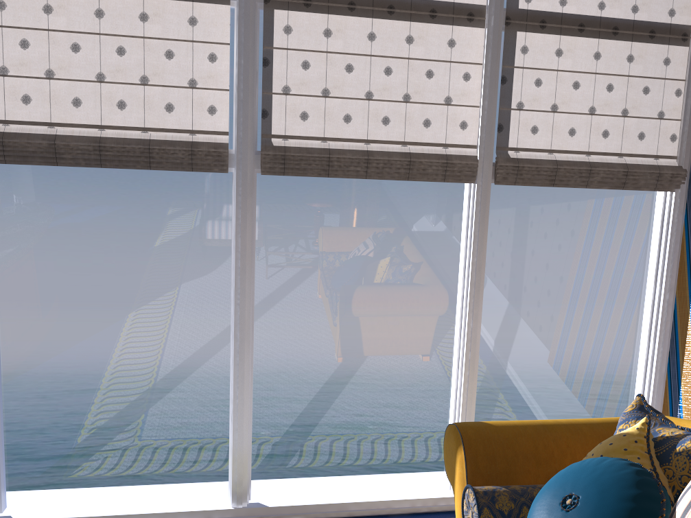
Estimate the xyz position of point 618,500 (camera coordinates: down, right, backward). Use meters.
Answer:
(0.69, 0.78, -1.71)

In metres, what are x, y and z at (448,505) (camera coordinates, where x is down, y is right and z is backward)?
(1.66, 0.69, -4.06)

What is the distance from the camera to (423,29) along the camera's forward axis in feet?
12.2

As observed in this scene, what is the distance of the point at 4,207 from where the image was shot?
22.6 metres

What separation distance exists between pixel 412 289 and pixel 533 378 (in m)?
6.64

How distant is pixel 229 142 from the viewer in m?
26.3

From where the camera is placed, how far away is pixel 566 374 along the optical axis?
26.6m

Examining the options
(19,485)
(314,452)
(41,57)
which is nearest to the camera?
(41,57)

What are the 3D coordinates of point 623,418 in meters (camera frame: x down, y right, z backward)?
(0.62, 1.07, -2.31)

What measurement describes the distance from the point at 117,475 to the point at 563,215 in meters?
21.6

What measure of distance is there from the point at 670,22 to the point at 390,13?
188cm

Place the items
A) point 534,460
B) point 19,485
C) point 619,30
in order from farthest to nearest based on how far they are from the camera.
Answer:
point 19,485 > point 619,30 > point 534,460

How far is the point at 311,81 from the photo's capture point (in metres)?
3.65

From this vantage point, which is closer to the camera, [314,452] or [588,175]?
[588,175]

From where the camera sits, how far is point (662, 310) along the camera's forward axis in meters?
4.20

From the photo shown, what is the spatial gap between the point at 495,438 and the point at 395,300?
2397 cm

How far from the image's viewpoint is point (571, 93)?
391 centimetres

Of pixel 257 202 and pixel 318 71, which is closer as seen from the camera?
pixel 318 71

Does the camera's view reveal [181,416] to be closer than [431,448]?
Yes

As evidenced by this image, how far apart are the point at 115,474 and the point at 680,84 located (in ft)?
79.2

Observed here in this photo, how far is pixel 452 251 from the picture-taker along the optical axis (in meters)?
27.0

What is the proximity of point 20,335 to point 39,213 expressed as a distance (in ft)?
14.9

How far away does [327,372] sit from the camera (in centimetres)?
2553
